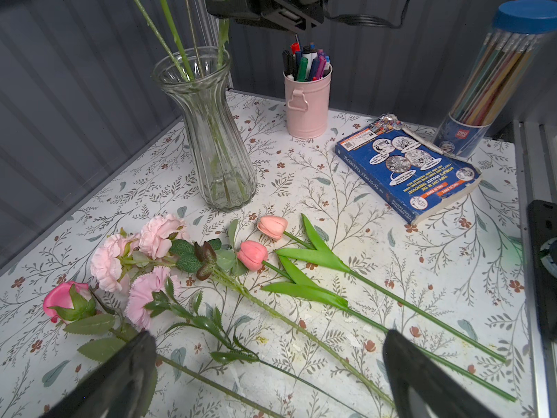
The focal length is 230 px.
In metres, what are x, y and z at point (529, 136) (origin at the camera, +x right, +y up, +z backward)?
(0.471, 0.129, -0.466)

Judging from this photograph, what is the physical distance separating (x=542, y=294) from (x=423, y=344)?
156 millimetres

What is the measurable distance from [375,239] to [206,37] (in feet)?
2.148

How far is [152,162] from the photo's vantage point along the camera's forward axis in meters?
0.509

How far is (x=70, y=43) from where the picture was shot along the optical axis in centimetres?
39.0

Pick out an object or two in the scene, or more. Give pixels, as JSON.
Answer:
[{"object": "glass vase", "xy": [218, 144]}]

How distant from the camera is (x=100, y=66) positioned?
439 millimetres

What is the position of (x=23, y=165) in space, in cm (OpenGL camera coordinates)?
(-44.2, 7.1, -38.2)

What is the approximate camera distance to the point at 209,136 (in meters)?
0.311

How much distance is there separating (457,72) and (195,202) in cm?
56.1

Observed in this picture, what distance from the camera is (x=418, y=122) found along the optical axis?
0.573 metres

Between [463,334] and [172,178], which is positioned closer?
[463,334]

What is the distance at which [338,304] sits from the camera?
0.979ft

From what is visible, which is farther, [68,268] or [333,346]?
[68,268]

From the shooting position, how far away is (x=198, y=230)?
394mm

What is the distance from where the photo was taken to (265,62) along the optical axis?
631 millimetres

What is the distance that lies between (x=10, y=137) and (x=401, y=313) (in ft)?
2.081

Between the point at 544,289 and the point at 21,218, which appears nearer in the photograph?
the point at 544,289
